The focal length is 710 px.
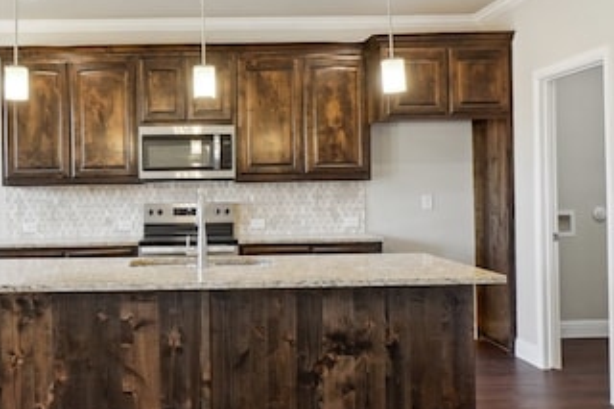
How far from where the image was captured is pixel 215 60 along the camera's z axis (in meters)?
5.25

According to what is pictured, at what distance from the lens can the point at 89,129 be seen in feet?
16.8

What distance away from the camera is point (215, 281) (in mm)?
2849

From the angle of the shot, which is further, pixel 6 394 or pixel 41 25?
pixel 41 25

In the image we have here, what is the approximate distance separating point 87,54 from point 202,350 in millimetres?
2948

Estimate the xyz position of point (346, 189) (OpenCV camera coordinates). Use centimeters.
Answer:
(30, -13, 581)

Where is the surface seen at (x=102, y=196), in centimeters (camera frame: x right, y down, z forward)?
(-162, -6, 546)

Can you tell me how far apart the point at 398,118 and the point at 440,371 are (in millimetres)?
2685

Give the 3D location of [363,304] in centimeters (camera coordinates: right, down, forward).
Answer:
(23, 42, 312)

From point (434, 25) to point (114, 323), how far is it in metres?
4.00

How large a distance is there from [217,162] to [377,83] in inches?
52.0

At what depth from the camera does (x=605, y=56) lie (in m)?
4.29

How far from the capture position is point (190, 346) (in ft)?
9.89

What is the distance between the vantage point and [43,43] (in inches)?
212

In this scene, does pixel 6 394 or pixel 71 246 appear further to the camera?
pixel 71 246

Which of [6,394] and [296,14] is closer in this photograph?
[6,394]

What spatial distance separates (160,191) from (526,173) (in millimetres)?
2686

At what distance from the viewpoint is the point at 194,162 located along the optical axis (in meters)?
5.28

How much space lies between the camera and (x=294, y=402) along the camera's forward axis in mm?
3088

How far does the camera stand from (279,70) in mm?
5364

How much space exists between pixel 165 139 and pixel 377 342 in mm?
2721
